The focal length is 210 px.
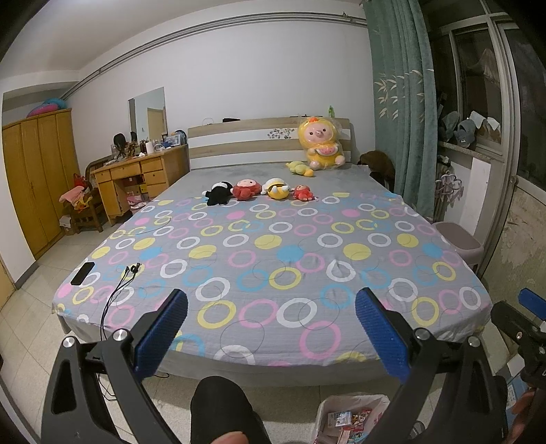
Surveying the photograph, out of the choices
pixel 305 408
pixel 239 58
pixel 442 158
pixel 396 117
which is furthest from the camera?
pixel 239 58

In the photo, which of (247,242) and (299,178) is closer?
(247,242)

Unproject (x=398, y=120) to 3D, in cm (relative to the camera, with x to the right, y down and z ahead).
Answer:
(102.5, -84.3, 137.3)

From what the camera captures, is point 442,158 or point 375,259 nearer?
point 375,259

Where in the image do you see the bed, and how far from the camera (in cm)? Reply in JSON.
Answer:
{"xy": [273, 240], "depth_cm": 86.2}

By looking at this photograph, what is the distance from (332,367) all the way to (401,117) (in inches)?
67.73

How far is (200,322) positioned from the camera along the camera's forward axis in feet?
1.633

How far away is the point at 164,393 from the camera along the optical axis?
0.604 meters

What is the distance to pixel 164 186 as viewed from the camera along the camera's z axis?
6.361ft

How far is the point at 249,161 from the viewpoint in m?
2.203

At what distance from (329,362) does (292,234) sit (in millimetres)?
570

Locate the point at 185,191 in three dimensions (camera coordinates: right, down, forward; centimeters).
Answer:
(-69.9, -25.0, 158.1)

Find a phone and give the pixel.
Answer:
(83, 273)

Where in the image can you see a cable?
[114,291]

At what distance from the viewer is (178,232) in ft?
3.185

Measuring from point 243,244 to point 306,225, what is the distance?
1.014ft

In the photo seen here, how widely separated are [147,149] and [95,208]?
43.96 inches

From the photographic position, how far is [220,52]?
5.811 feet

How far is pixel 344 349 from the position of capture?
0.414m

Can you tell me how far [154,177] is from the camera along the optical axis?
1.896 meters
